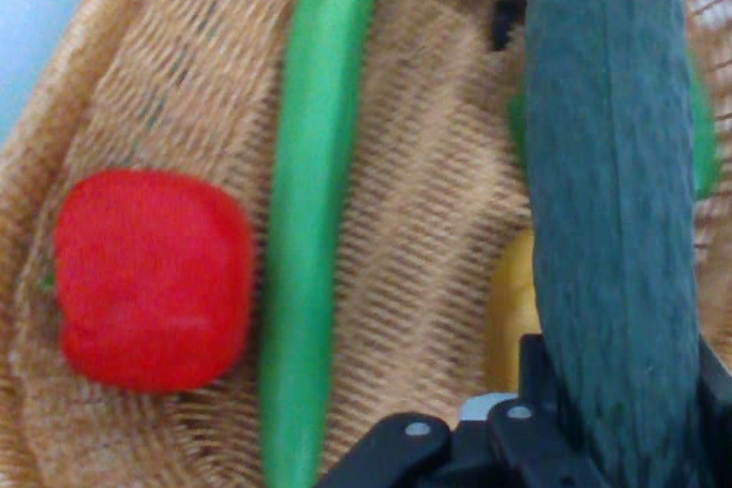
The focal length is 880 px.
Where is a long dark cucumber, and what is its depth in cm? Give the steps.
Pixel: (609, 113)
Opposite edges: (534, 229), (692, 219)
Span in the image = √((692 - 534)² + (229 - 219)²) = 158 px
Real span ≈ 2.9 cm
Distance = focal length × real span / span in the image = 880 × 2.9 / 158 = 16.2 cm
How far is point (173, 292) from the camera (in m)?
0.29
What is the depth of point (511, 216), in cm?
36.8
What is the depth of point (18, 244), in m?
0.30
